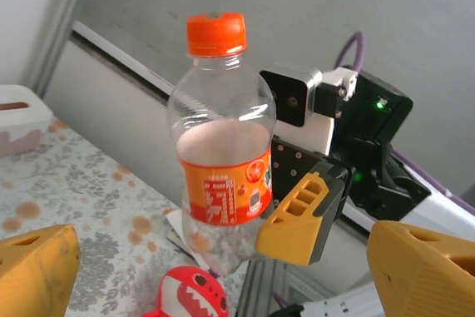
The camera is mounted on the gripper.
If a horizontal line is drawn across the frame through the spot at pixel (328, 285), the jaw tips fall above it.
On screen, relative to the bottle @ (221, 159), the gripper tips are lower.
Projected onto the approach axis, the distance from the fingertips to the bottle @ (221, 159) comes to 3.0 in.
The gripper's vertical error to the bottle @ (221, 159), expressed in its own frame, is 0.8 in down.
